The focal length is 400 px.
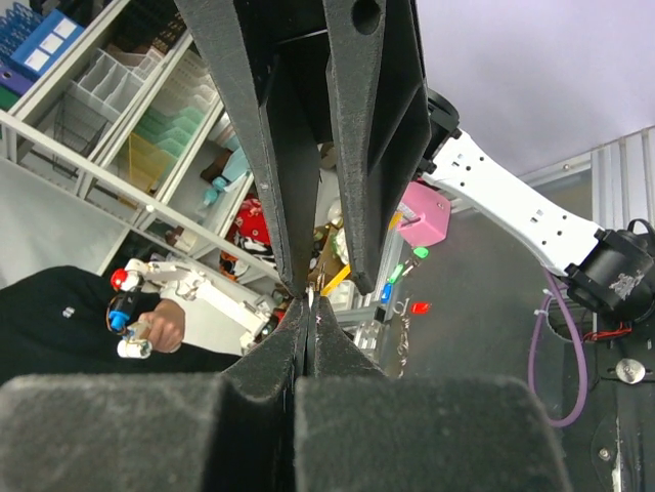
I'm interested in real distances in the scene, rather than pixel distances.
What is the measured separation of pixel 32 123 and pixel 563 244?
2.037 metres

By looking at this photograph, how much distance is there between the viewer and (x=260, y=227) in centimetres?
205.5

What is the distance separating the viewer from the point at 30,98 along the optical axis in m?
1.612

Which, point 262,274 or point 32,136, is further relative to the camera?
point 262,274

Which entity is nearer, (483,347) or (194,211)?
(483,347)

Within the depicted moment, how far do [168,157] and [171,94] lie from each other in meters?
0.459

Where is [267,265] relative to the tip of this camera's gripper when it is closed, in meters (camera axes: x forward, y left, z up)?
(1.947, 0.320, -0.073)

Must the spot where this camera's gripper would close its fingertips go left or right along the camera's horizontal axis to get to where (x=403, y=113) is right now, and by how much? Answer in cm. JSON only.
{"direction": "right", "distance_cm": 3.1}

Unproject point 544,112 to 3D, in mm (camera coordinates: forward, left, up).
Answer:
(649, -350, 221)

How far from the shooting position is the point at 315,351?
0.090 m

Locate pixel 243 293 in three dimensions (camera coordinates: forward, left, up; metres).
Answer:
(2.372, 0.514, -0.268)

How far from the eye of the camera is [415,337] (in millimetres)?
780

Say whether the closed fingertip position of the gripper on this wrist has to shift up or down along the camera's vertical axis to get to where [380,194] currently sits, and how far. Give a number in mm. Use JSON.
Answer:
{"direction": "up", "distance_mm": 38}

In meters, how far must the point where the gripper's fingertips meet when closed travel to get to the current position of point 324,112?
0.076

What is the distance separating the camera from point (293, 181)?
0.141 meters

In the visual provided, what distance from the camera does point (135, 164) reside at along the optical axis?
6.156ft

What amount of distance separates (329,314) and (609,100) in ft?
2.237

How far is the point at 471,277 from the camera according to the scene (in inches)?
29.39

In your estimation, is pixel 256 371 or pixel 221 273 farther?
pixel 221 273

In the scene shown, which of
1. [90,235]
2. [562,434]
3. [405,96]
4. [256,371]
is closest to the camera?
[256,371]

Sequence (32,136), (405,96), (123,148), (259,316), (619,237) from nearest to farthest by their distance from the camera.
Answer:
1. (405,96)
2. (619,237)
3. (259,316)
4. (32,136)
5. (123,148)

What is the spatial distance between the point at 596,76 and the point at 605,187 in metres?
0.168

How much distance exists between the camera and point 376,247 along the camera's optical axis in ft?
0.437

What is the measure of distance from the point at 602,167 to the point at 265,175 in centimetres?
70.4

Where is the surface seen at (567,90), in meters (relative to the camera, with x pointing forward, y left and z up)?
(0.603, -0.360, 0.239)

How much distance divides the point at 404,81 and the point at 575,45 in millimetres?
557

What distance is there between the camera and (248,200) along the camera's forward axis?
2.148m
